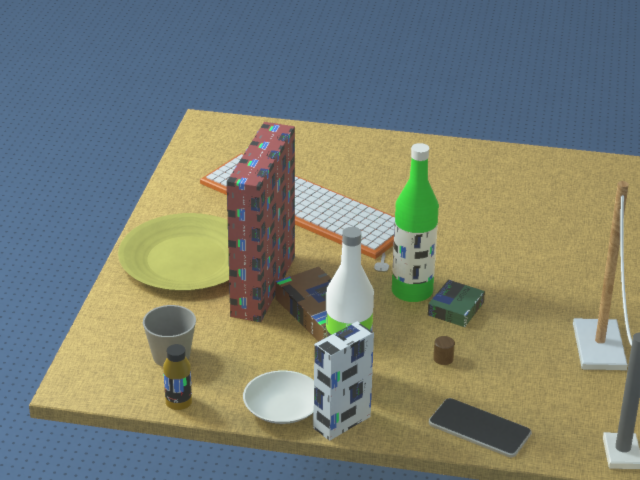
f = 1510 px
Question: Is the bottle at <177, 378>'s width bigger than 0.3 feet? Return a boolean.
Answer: false

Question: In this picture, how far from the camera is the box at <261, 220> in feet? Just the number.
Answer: 8.4

